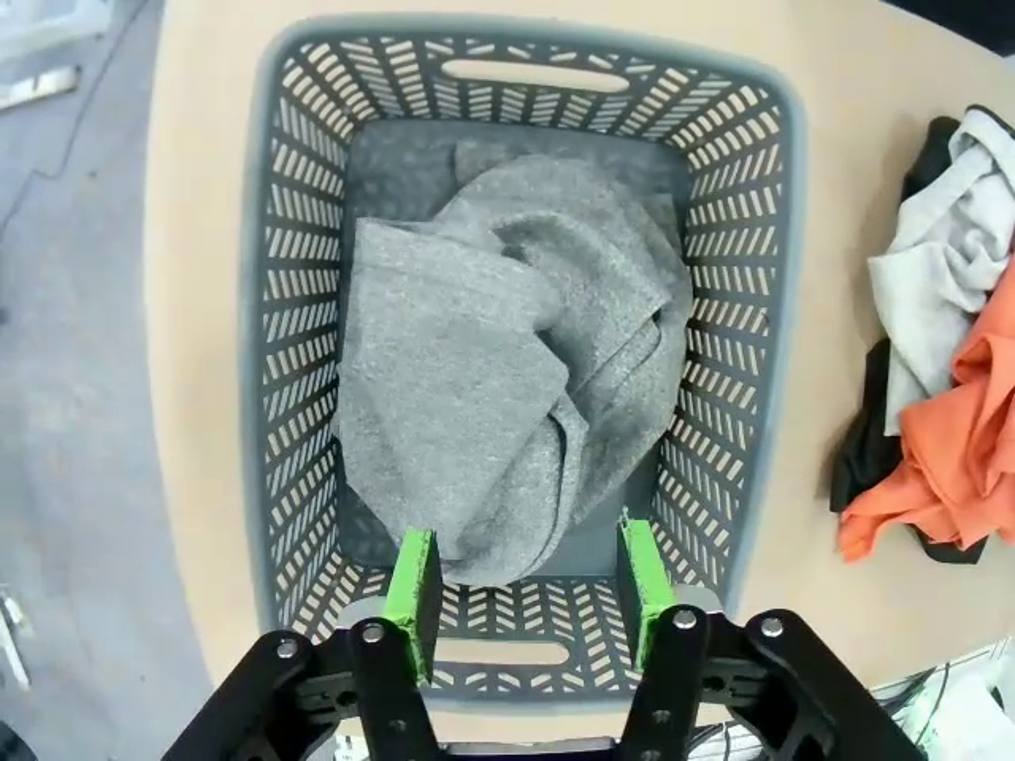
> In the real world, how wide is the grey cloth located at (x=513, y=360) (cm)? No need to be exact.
approx. 16 cm
